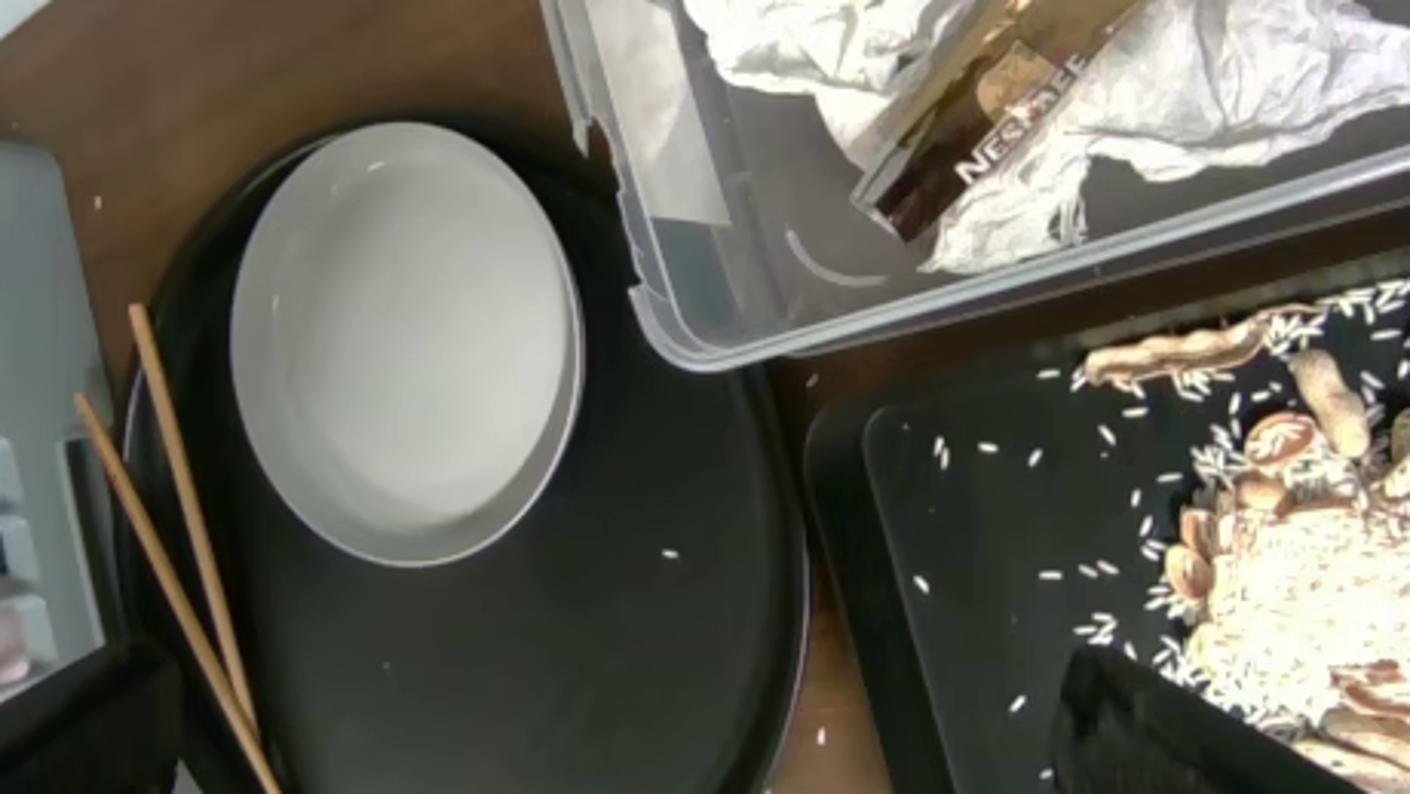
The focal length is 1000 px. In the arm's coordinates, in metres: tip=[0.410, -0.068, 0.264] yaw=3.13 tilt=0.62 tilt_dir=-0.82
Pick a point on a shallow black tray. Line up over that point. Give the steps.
Shallow black tray: pixel (964, 528)
Where the gripper would land: (967, 444)
Offset right in the picture ≈ -0.001 m
Offset up in the picture ≈ -0.029 m
Picture right, in the arm's axes = (cos(yaw), sin(yaw)) = (cos(3.13), sin(3.13)) = (-1.000, 0.012)
Picture up, in the arm's axes = (-sin(yaw), cos(yaw)) = (-0.012, -1.000)
Move = offset right × picture right + offset up × picture up = -0.001 × (-1.000, 0.012) + (-0.029) × (-0.012, -1.000) = (0.001, 0.029) m
Goal = tip + move = (0.410, -0.068) + (0.001, 0.029) = (0.411, -0.039) m
Length of the move = √(0.001² + 0.029²) = 0.029 m
Lined up before the move (within 0.02 m)? 0.029 ≥ 0.02, so no
